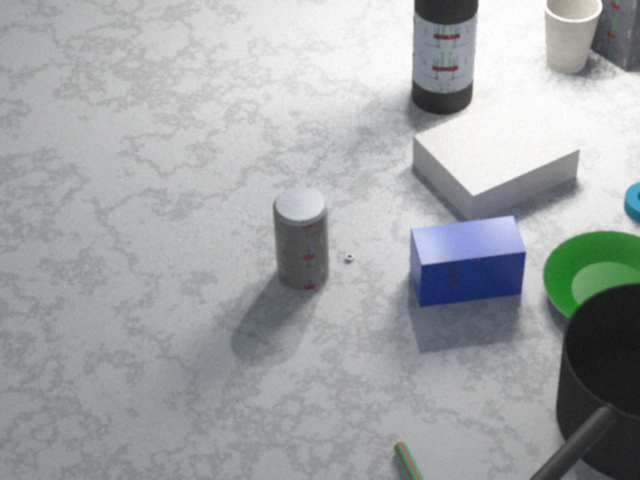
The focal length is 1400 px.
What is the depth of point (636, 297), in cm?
158.6
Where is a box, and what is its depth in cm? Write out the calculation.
Pixel: (467, 261)
Edge pixels: (409, 268), (525, 254)
Span in pixels = sqrt((525 - 409)^2 + (268 - 254)^2) = 117 px
Physical span ≈ 14.5 cm
Distance = focal length * physical span / span in pixels = 1400 * 14.5 / 117 = 173.5 cm
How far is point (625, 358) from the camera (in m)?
1.639
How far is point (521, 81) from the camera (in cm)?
201.7
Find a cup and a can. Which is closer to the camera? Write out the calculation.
Cup: at (569, 32), depth ≈ 196.4 cm
Can: at (301, 238), depth ≈ 166.4 cm
Depths: 166.4 < 196.4
Closer: can
